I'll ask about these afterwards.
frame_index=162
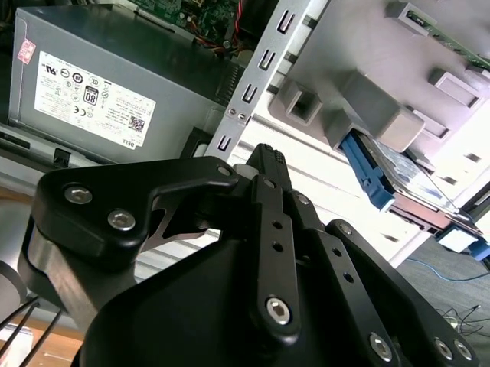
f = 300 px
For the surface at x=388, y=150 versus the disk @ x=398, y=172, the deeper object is the surface at x=388, y=150.
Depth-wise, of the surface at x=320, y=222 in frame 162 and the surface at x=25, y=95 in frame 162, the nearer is the surface at x=320, y=222 in frame 162.
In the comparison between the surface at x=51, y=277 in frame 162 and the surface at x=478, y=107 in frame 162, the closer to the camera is the surface at x=51, y=277 in frame 162.
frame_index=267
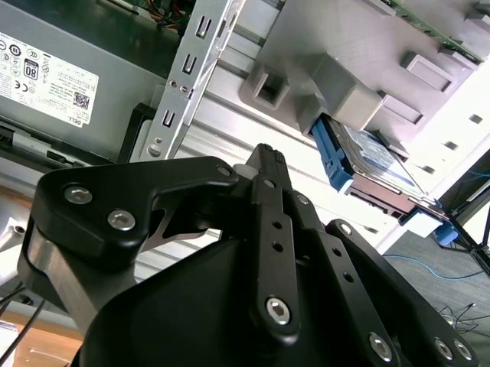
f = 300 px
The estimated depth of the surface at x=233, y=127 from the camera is 0.381 m.
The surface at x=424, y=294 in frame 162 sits 1.713 m from the camera.
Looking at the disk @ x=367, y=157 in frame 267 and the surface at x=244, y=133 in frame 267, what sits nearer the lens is the disk @ x=367, y=157 in frame 267.
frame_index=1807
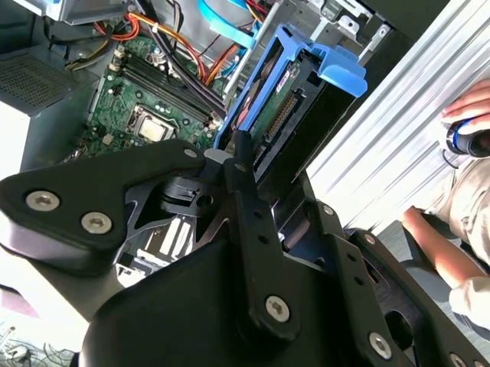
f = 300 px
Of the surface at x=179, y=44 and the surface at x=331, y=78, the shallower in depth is the surface at x=331, y=78.
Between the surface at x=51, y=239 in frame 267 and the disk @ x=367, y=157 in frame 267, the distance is 0.257 m.
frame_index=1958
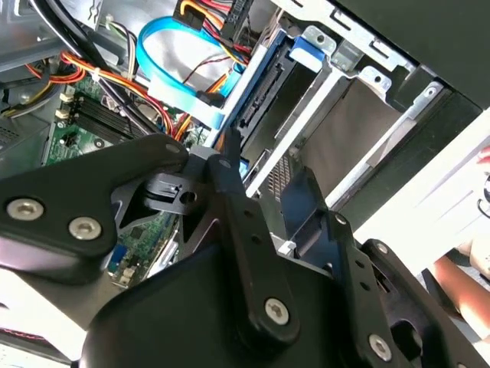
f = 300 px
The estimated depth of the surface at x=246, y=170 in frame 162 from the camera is 0.136 m.
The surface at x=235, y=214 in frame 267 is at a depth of 0.112 m.
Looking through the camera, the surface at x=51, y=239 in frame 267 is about 0.073 m away.
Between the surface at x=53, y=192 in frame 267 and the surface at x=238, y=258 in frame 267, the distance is 0.050 m.
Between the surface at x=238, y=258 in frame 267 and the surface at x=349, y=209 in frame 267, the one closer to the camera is the surface at x=238, y=258 in frame 267.
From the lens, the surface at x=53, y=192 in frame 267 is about 0.073 m away.
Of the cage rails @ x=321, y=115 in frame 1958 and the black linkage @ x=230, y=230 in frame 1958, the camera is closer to the black linkage.
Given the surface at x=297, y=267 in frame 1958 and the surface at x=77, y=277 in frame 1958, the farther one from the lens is the surface at x=297, y=267 in frame 1958.
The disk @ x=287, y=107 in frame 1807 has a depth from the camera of 0.130 m.
